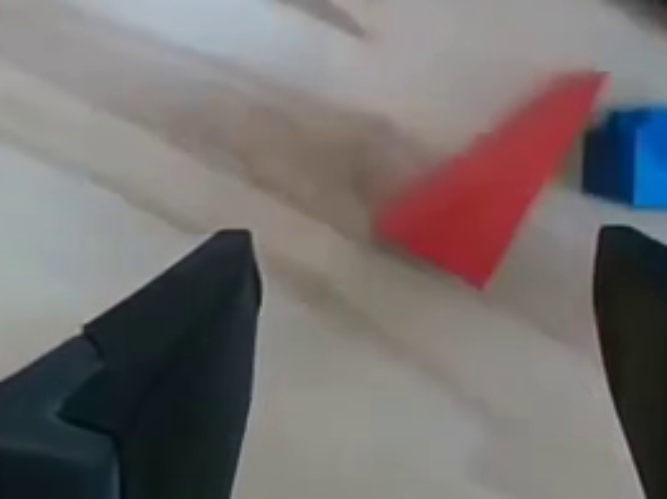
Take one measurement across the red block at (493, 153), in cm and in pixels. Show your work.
True size: about 5.7 cm
Edges: (423, 261), (537, 86)
Size in pixels = sqrt((537 - 423)^2 + (261 - 86)^2) = 209 px
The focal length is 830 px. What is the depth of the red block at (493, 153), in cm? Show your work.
Depth = focal length * true size / size in pixels = 830 * 5.7 / 209 = 22.6 cm
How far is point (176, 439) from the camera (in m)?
0.07
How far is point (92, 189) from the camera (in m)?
0.22
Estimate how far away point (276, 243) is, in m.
0.22
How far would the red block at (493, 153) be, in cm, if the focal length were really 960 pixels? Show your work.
Depth = focal length * true size / size in pixels = 960 * 5.7 / 209 = 26.2 cm
